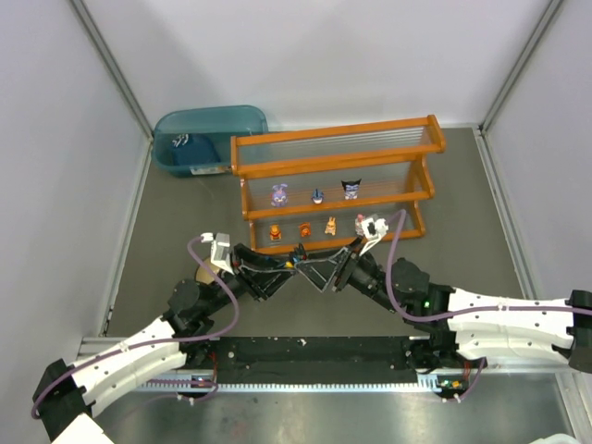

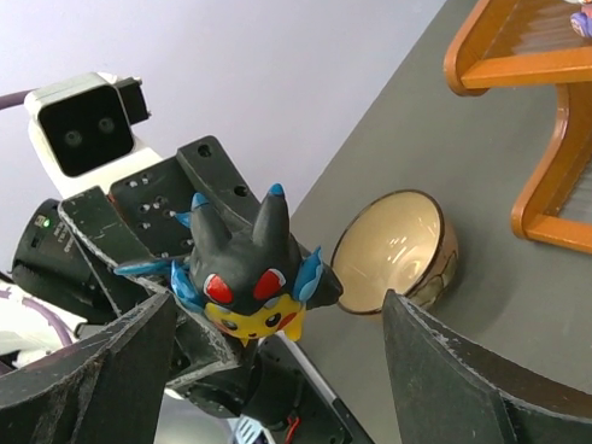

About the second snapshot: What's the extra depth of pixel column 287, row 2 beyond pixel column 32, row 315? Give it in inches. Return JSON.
{"result_in": 10.6}
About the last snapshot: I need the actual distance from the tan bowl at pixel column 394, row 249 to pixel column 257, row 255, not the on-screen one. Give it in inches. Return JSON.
{"result_in": 14.1}
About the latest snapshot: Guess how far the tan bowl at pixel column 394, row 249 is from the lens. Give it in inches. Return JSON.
{"result_in": 18.7}
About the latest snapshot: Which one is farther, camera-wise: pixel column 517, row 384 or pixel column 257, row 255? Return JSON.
{"result": "pixel column 257, row 255"}
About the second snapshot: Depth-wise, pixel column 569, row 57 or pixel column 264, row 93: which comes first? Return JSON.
{"result": "pixel column 569, row 57"}
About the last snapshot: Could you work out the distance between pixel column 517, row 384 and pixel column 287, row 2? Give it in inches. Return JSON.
{"result_in": 27.1}
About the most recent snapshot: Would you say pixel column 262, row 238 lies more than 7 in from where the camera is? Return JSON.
{"result": false}
